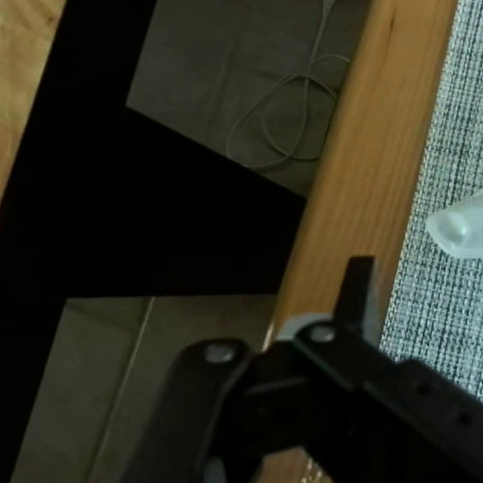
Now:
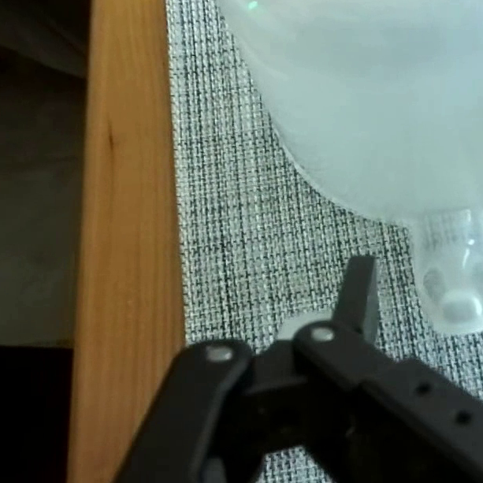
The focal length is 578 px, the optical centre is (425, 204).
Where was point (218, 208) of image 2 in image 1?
[467, 119]
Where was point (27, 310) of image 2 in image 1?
[168, 104]
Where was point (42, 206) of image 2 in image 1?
[206, 15]
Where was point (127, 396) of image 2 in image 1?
[347, 244]
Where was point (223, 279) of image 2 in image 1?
[453, 181]
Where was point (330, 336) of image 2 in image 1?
on the gripper
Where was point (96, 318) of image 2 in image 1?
[340, 172]
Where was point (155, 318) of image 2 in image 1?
[387, 190]
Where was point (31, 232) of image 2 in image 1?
[190, 36]
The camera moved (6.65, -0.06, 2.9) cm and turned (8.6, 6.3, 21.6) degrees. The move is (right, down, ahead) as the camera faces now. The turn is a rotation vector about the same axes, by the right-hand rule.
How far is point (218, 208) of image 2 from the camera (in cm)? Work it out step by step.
In image 1: (467, 119)
Lens distortion: small
Corrected for the turn = (467, 119) rotated by (-8.6, -6.3, -21.6) degrees = (387, 207)
Parallax in x = 387 - 218 = 169 px
Pixels from centre = 387 - 425 = -38 px
Depth = (focal length * move right - pixels from centre * move ahead) / parallax = (578 * 6.65 - (-38) * 2.9) / 169 = (3843.7 - (-110.2)) / 169 = 3953.9 / 169 = 23.4 cm
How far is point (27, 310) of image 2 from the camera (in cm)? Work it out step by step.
In image 1: (168, 104)
Lens distortion: small
Corrected for the turn = (168, 104) rotated by (-8.6, -6.3, -21.6) degrees = (86, 306)
Parallax in x = 86 - 27 = 59 px
Pixels from centre = 86 - 425 = -339 px
Depth = (focal length * move right - pixels from centre * move ahead) / parallax = (578 * 6.65 - (-339) * 2.9) / 59 = (3843.7 - (-983.1)) / 59 = 4826.8 / 59 = 81.8 cm
